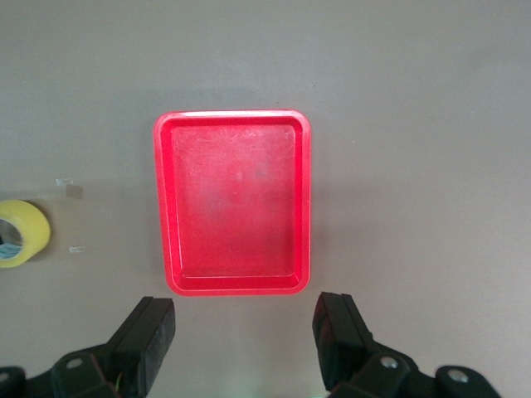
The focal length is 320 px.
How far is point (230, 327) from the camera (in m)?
0.642
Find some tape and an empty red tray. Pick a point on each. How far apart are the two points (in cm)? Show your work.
Tape: at (20, 233), depth ≈ 53.9 cm
Empty red tray: at (236, 200), depth ≈ 58.7 cm
Gap in the image plane ≈ 36.7 cm
Depth gap = 58.7 − 53.9 = 4.8 cm
Total distance = √(gap in the image plane² + depth gap²) = √(36.7² + 4.8²) = 37.0 cm
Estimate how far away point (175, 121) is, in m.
0.540
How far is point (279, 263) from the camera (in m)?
0.612
